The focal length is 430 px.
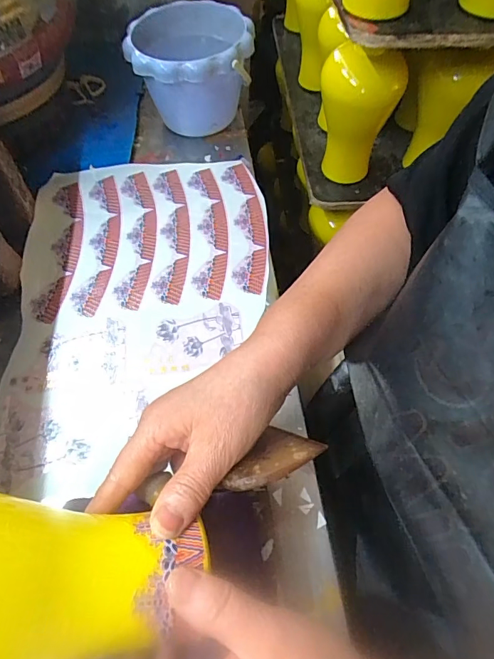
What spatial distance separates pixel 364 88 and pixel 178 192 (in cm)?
25.4

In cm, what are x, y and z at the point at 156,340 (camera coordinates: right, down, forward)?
(-8.8, 1.1, 41.9)

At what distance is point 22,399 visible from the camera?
1.278 ft

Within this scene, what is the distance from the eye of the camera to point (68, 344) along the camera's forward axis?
41.6 centimetres

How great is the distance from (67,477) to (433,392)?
0.292 metres

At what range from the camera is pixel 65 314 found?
0.436 meters

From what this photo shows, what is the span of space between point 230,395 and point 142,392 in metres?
0.164

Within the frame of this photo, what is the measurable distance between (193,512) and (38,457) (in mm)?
200

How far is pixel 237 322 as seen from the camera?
0.426 meters

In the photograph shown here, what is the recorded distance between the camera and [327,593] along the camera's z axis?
0.314 m

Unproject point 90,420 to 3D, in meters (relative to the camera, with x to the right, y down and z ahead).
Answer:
(-0.140, 0.081, 0.380)

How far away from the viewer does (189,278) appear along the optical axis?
45.5 cm

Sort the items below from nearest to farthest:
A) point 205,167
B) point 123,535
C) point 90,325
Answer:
point 123,535 → point 90,325 → point 205,167

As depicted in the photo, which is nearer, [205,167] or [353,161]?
[205,167]

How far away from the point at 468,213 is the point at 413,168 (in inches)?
5.39

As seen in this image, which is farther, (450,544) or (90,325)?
(90,325)

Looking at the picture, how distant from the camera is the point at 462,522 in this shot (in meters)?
0.223

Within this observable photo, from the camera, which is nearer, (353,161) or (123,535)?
(123,535)

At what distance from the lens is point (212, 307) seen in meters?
0.435

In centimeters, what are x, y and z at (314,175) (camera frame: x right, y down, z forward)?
(10.2, -23.2, 63.9)

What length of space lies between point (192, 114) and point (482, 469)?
0.514 meters

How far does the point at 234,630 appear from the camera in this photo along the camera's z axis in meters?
0.199

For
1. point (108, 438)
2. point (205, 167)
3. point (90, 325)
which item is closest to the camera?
point (108, 438)
